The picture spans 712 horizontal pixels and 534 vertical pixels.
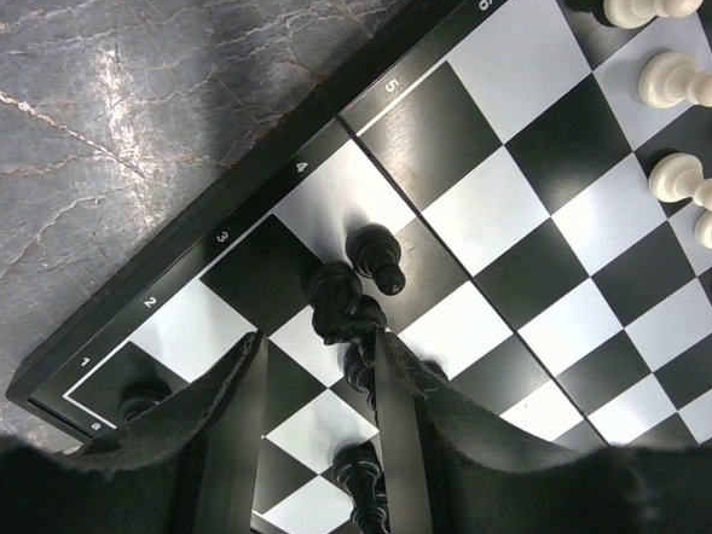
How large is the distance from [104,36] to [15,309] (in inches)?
3.73

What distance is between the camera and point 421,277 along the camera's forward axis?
175 millimetres

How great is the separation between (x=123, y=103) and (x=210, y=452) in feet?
0.381

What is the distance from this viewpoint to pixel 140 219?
16.3cm

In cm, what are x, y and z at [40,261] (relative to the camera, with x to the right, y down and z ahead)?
(-10.2, -0.2, 16.2)

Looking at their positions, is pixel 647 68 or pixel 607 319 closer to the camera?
pixel 647 68

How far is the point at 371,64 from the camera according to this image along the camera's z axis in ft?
0.477

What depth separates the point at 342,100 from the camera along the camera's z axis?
145 millimetres

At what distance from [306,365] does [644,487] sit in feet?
0.509

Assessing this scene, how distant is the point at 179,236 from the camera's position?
154mm

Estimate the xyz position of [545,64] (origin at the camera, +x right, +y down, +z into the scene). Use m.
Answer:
(0.053, -0.057, 0.151)

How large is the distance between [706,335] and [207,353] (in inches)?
7.68

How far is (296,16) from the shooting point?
0.482 feet

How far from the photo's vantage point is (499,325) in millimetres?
191

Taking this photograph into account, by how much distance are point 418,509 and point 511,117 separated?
118 mm

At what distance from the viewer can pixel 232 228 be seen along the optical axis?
0.155 meters

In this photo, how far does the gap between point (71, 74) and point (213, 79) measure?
1.52 inches

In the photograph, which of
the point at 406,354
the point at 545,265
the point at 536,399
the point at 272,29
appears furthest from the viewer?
the point at 536,399

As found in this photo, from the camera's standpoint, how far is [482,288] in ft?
0.599

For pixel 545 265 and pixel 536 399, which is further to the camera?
pixel 536 399

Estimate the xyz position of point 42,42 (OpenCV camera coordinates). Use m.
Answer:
(-0.084, -0.061, 0.136)

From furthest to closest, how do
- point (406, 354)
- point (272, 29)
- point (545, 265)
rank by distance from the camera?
point (545, 265)
point (272, 29)
point (406, 354)
